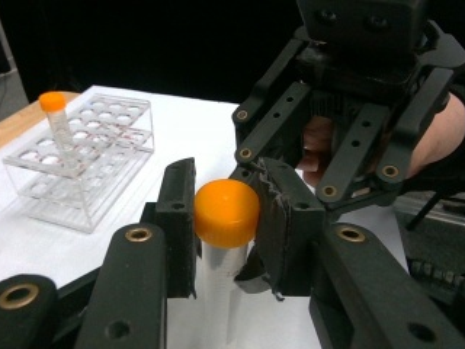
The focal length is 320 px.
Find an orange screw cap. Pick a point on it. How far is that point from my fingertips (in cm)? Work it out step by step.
Where the fingertips would meet: pixel (223, 196), depth ≈ 11.4 cm
Orange screw cap: pixel (227, 205), depth ≈ 8.9 cm
Forward = object depth - fingertip depth = 8.9 - 11.4 = -2.5 cm
Right of the fingertips ≈ -0.1 cm
Down from the fingertips ≈ 0.1 cm
Total distance = √(forward² + right² + down²) = √((-2.5)² + (-0.1)² + 0.1²) = 2.5 cm
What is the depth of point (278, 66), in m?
0.159
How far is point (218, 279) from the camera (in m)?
0.110
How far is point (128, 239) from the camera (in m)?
0.067
